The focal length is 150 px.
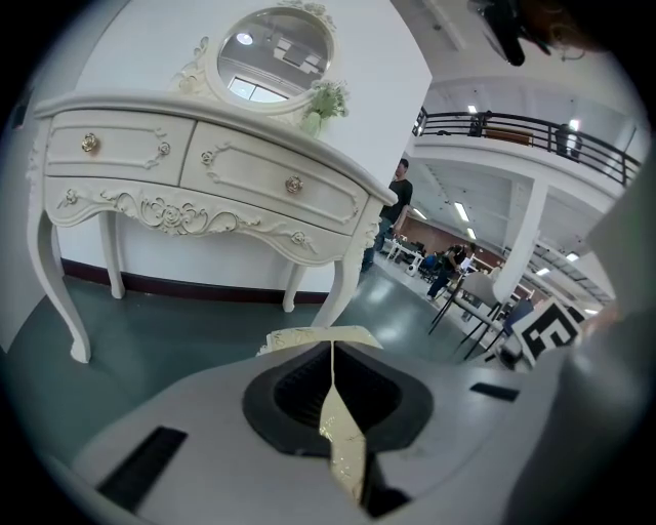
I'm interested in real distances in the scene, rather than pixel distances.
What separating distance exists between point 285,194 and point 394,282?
2785 mm

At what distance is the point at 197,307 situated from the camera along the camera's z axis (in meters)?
0.644

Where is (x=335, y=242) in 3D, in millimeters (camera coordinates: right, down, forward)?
(17, -52, 384)

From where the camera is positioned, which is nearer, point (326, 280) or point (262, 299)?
point (262, 299)

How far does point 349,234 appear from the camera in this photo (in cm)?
40.9

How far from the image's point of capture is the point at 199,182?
0.207m

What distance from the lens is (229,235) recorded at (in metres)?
0.654

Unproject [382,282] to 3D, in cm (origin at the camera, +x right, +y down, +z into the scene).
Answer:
(89.1, 32.1, 245.7)

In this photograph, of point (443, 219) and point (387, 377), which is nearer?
point (387, 377)

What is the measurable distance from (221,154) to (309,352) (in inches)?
12.66

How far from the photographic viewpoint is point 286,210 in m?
0.294

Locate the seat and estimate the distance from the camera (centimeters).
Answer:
(312, 337), 28.4 centimeters

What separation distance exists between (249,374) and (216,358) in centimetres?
69.0

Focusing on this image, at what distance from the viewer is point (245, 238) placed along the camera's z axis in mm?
699

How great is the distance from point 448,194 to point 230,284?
18.412 feet

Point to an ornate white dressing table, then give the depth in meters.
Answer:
(205, 164), 0.199 meters

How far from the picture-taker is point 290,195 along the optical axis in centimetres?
28.1

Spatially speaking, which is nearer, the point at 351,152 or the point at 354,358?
the point at 354,358

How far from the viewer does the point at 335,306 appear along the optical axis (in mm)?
515
